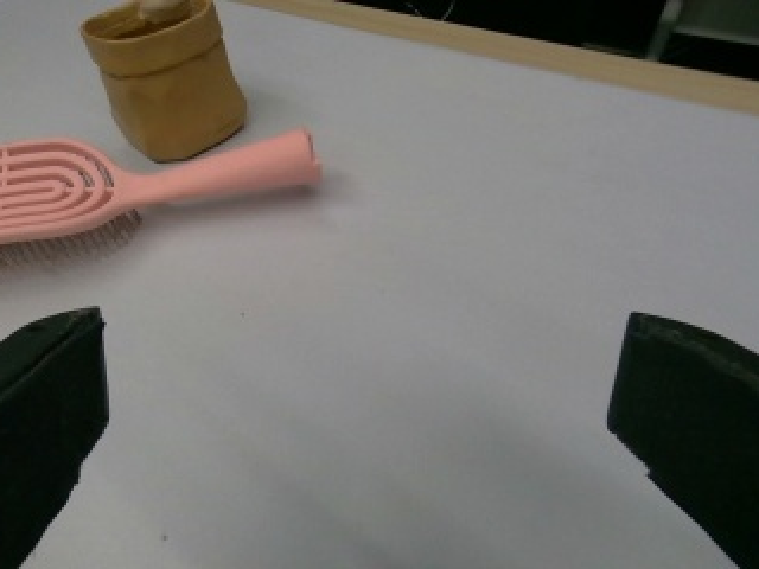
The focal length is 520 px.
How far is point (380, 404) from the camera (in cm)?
20.0
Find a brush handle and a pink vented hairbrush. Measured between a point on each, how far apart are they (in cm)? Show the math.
Brush handle: at (273, 164), depth: about 26.6 cm
Pink vented hairbrush: at (22, 202), depth: about 25.7 cm
Offset in the image plane: about 12.8 cm
Depth offset = 26.6 - 25.7 = 0.9 cm
Straight-line distance = sqrt(offset in the image plane^2 + depth offset^2) = sqrt(12.8^2 + 0.9^2) = 12.8 cm
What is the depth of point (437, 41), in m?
0.457
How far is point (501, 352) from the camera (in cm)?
21.1
